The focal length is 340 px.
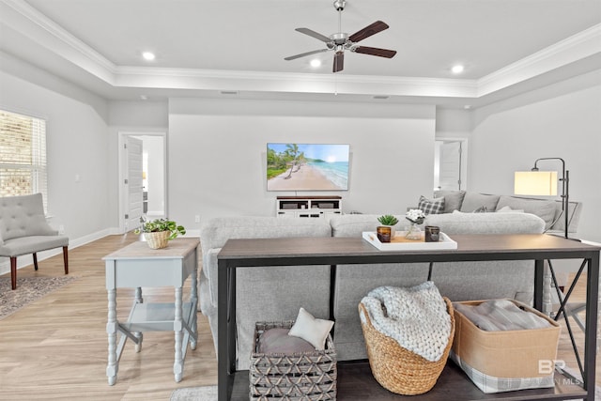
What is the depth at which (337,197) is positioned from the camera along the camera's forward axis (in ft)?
20.0

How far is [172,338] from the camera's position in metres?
2.42

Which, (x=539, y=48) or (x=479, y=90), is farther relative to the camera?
(x=479, y=90)

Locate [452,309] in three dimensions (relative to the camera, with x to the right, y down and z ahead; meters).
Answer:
(0.70, 0.50, 1.58)

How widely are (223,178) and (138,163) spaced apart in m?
2.10

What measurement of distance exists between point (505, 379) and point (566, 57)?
4.30 m

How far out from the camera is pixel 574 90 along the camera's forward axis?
15.3 feet

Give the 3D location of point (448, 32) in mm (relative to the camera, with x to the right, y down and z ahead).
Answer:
(1672, -1901, 3863)

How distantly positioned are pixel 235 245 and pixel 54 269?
358cm

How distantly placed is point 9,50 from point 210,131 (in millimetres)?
2848

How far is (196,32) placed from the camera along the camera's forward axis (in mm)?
3902

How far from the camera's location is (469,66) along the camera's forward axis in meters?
5.02

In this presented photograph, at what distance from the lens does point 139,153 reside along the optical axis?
6996mm

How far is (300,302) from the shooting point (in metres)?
1.76

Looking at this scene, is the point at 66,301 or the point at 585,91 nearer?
the point at 66,301

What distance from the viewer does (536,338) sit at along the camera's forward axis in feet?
5.05

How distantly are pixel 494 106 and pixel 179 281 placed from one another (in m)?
6.43

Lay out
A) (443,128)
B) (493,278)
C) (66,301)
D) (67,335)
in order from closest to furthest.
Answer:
(493,278), (67,335), (66,301), (443,128)

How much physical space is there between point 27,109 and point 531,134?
7053mm

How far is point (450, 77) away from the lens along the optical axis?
560cm

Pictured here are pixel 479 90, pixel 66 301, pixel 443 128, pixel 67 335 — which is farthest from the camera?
pixel 443 128

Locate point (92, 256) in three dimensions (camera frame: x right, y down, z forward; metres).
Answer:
(-2.85, 0.77, 4.69)

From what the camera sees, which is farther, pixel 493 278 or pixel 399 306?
pixel 493 278
